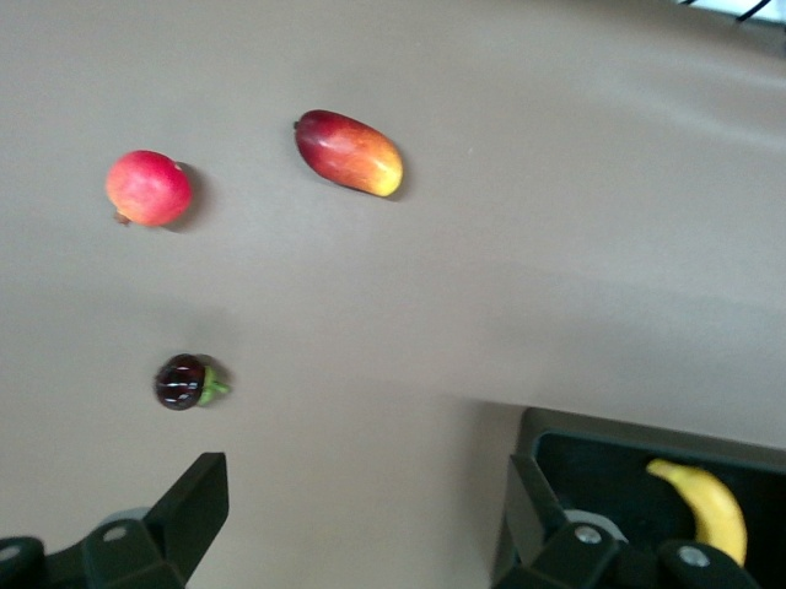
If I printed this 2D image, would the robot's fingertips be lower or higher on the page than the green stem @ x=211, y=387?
In the 2D image, the robot's fingertips appear lower than the green stem @ x=211, y=387.
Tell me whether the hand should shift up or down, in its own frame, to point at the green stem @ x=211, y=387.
Move the gripper down.
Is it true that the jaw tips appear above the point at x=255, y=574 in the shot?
Yes.
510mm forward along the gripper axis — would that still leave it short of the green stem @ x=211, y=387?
No.
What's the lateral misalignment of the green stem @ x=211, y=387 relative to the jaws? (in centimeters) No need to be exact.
Looks like 20cm left.
